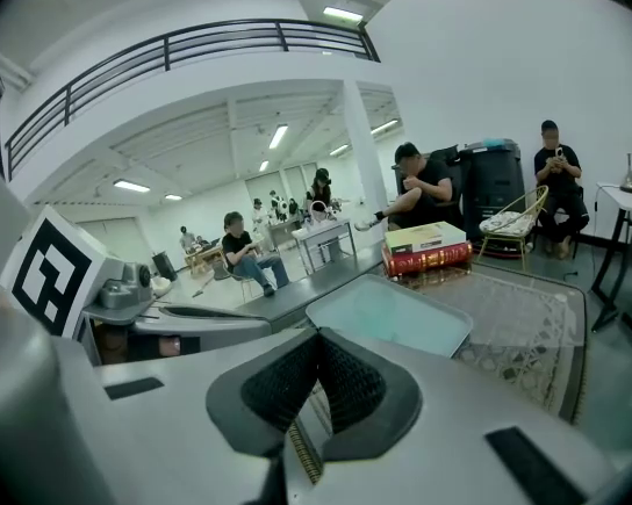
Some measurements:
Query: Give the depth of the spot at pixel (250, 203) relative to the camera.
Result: Around 5163 millimeters
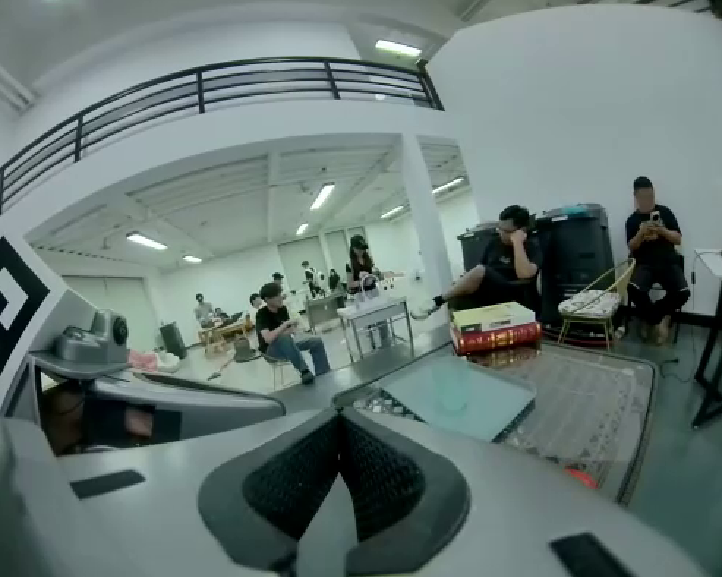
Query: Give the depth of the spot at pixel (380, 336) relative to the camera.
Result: Around 2587 millimeters
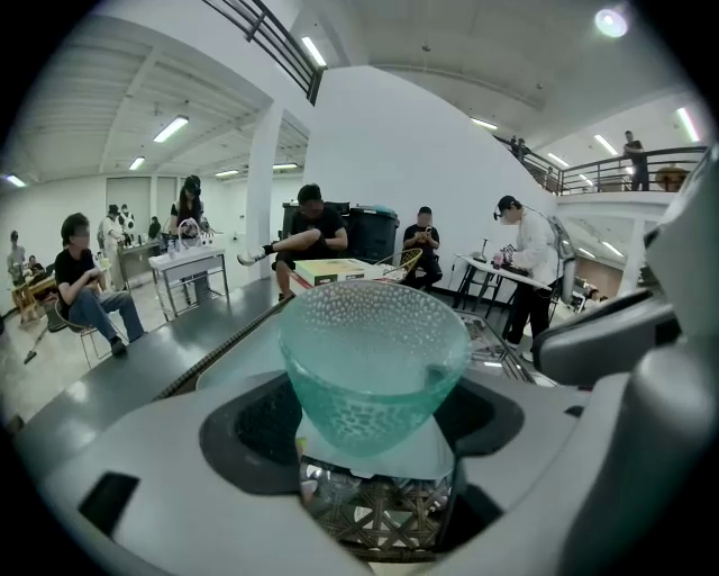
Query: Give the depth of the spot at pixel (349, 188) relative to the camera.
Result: Around 2376 millimeters
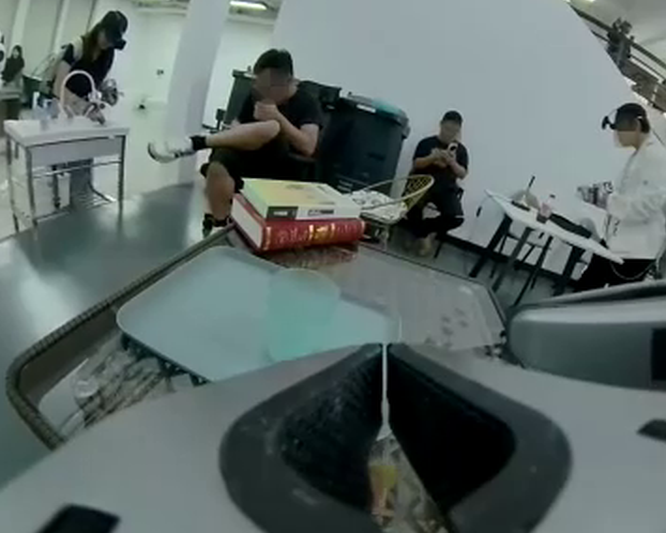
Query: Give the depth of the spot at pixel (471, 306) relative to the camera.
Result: Around 569 millimeters
